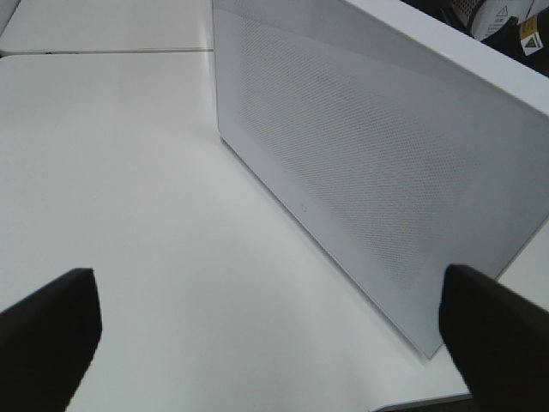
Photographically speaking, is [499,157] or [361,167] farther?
[361,167]

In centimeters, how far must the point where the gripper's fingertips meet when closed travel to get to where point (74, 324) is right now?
5.1

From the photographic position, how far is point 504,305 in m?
0.09

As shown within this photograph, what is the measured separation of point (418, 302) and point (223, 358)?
0.541ft

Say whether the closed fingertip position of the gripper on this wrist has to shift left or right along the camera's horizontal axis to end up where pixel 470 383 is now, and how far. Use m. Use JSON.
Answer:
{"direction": "right", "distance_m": 0.050}

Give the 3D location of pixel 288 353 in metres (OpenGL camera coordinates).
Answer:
(0.013, -0.141, -0.361)

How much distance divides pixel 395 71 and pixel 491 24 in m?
0.30

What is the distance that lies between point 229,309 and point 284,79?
0.686 feet

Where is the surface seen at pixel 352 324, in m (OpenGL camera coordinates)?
(0.071, -0.122, -0.380)

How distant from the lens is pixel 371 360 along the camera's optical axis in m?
0.36

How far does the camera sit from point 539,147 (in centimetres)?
20.0

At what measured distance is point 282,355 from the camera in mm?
360

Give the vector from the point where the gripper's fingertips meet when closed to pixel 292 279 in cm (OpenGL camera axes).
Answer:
(1.9, -5.7, -28.7)

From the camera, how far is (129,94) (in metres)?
0.59

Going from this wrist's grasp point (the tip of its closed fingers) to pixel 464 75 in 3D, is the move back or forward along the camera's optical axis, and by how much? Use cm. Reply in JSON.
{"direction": "forward", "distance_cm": 9.5}

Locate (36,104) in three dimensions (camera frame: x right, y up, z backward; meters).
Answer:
(-0.312, 0.110, -0.564)

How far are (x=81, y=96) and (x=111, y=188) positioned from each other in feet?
0.59

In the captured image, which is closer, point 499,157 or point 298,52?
point 499,157

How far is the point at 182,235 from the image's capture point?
436mm

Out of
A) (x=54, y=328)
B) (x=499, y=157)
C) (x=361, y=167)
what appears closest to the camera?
(x=54, y=328)

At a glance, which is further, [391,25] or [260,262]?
[260,262]

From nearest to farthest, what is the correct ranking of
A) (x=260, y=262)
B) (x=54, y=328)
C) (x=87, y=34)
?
(x=54, y=328), (x=260, y=262), (x=87, y=34)

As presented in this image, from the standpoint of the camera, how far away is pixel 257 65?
1.249ft

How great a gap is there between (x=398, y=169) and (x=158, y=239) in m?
0.26

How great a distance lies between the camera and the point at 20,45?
2.145 feet

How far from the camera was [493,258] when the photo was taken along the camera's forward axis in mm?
249

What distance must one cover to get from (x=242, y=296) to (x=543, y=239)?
32.2cm
